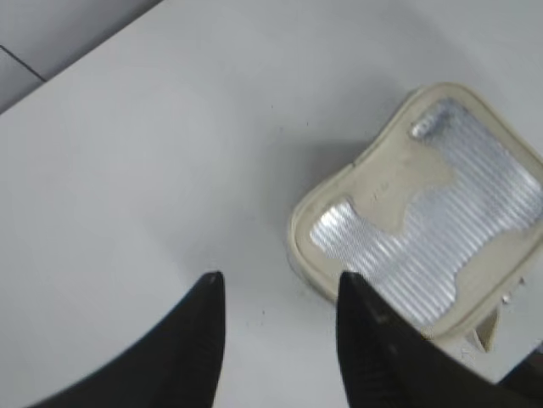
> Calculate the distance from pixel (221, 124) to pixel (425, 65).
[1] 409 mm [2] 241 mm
[2]
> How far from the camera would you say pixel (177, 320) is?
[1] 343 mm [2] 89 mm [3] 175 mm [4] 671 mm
[2]
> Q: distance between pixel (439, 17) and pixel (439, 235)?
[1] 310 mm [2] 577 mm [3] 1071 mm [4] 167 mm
[1]
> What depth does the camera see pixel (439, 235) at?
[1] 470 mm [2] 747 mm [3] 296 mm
[3]
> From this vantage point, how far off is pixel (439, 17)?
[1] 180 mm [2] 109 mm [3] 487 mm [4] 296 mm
[3]
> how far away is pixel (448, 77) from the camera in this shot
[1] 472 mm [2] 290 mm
[1]
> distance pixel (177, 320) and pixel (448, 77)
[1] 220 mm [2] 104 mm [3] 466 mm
[3]
